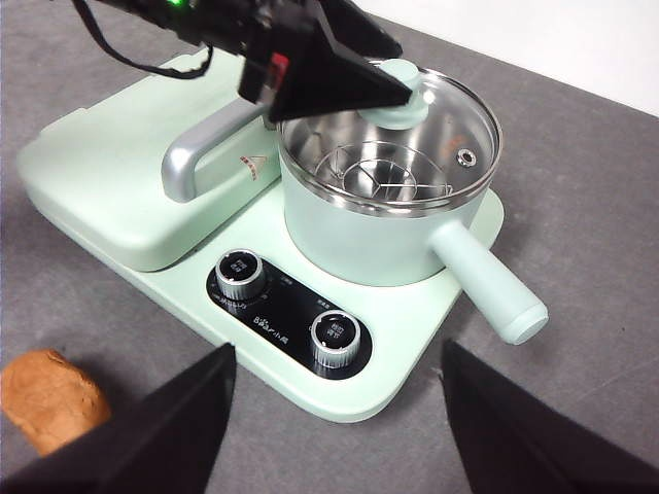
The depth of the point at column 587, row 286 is 0.43 m.
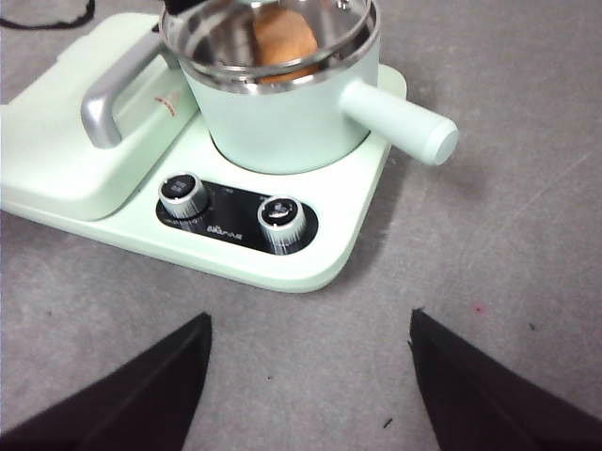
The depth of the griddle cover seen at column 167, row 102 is 0.37 m.
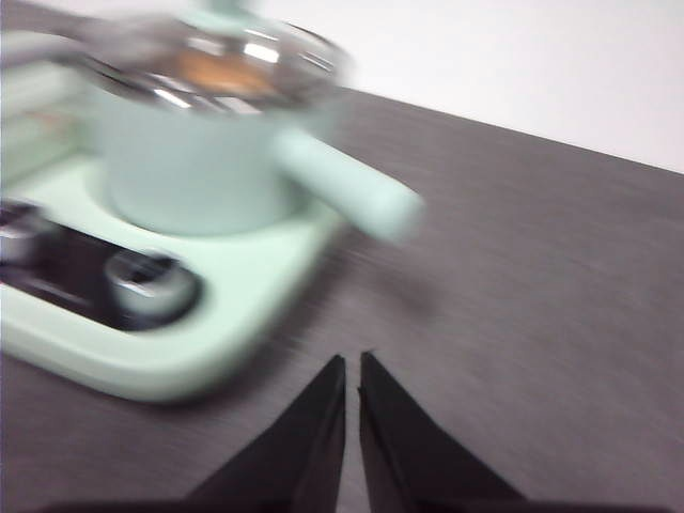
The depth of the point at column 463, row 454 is 0.08 m.
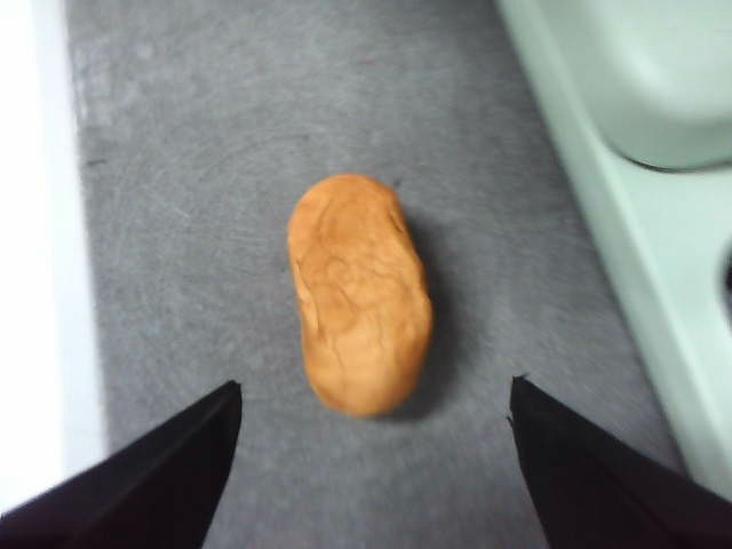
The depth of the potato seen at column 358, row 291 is 0.18 m.
